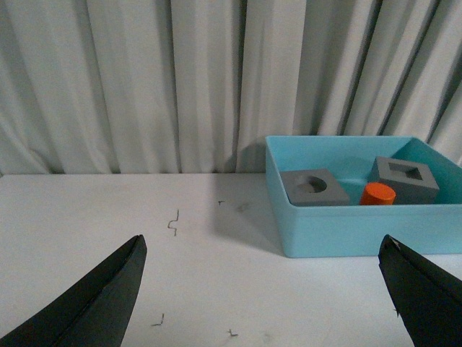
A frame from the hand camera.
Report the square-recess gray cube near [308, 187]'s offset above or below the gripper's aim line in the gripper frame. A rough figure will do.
18 centimetres down
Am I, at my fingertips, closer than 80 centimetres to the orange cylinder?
yes
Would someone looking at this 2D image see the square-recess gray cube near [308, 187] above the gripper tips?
yes
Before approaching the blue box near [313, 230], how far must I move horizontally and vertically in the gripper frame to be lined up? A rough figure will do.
11 centimetres to the right, 20 centimetres down
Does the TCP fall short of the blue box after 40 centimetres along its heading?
no
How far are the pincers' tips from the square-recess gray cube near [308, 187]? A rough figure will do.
39 centimetres
